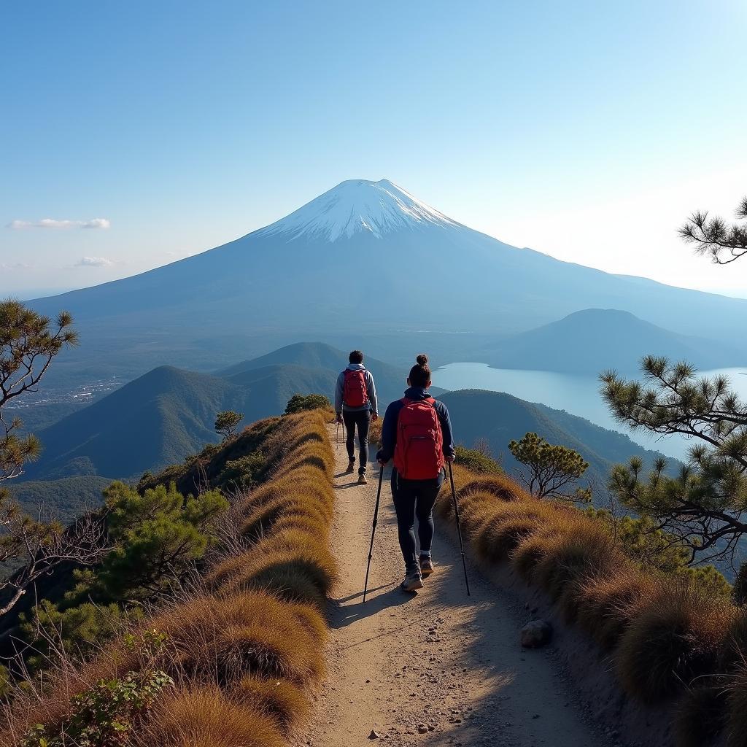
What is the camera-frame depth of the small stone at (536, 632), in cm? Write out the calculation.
Opposite edges: (520, 634), (551, 634)
Real size parallel to the image plane ≈ 27.0 cm
Size in the image = 551 - 520 = 31 px
Focal length ≈ 520 px
Depth = focal length × real size / size in the image = 520 × 27.0 / 31 = 452.9 cm
